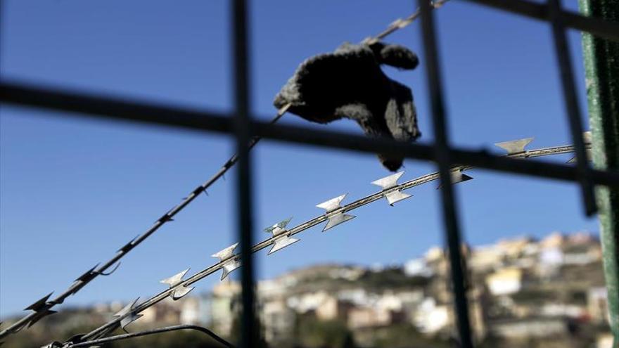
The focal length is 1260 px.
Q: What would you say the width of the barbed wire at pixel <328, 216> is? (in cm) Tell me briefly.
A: 3 cm
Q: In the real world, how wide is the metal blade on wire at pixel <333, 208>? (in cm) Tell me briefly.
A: About 3 cm, judging by the image.
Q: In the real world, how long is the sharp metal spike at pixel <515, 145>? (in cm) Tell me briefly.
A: Looks like 4 cm.
